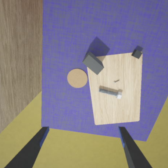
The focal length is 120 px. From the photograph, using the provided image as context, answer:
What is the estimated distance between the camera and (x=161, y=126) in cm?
132.0

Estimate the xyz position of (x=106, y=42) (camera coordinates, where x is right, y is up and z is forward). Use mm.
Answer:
(92, 168, 464)

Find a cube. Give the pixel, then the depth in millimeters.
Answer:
(137, 54), 443 millimeters

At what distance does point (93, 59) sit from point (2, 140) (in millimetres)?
1780

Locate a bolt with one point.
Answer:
(110, 92)

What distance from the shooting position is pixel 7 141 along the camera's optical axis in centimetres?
156.6

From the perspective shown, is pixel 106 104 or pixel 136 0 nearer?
pixel 136 0

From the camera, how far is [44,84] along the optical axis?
21.74 inches

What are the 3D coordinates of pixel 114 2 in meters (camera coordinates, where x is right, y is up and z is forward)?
(0.110, 0.295, 0.411)

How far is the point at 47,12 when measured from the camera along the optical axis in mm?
442

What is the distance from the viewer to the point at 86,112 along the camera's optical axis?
0.59 metres

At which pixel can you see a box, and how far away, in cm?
[93, 63], 39.8 cm

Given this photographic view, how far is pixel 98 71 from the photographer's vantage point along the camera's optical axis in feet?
1.34

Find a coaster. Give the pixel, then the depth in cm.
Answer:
(77,78), 52.5 cm

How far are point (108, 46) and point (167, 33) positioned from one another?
0.23 metres

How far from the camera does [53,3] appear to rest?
1.412ft

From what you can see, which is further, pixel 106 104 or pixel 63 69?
pixel 106 104

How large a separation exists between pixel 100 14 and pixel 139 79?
1.033 ft

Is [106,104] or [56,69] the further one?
[106,104]

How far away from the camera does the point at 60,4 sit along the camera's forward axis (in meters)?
0.43

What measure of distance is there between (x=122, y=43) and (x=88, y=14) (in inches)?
6.72
